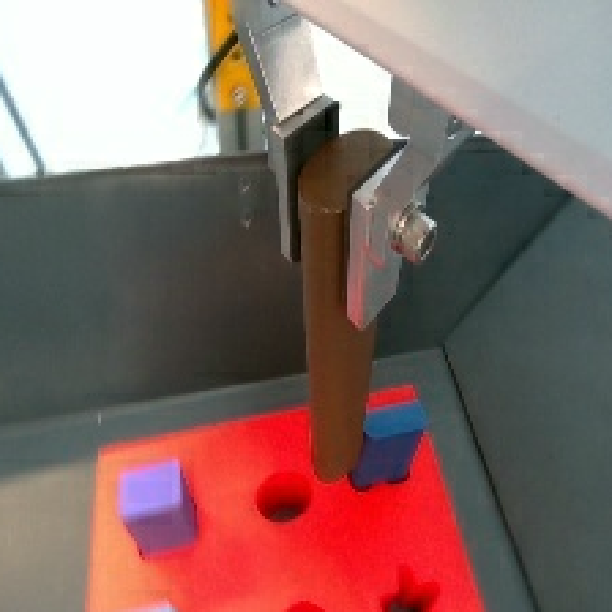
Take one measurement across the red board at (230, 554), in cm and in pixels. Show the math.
Physical size ~ 23.4 cm
Edges: (91, 554), (465, 554)
Apparent size = 465 - 91 = 374 px
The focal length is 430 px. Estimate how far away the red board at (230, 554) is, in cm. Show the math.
Depth = focal length * physical size / apparent size = 430 * 23.4 / 374 = 26.9 cm
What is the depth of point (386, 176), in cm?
11.8
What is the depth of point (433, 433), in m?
0.37
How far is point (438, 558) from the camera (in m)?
0.27
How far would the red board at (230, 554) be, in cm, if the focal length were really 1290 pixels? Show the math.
Depth = focal length * physical size / apparent size = 1290 * 23.4 / 374 = 80.7 cm
